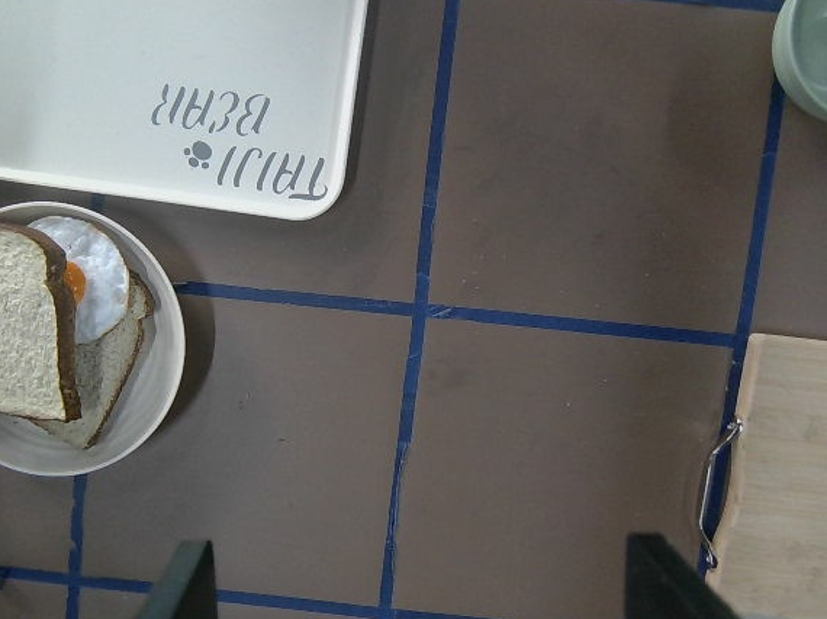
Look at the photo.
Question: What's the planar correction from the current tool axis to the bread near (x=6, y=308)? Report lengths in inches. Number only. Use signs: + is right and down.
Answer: (-10.4, -1.1)

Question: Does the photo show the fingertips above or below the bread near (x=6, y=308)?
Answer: below

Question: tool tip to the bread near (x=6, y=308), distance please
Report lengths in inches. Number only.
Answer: 16.0

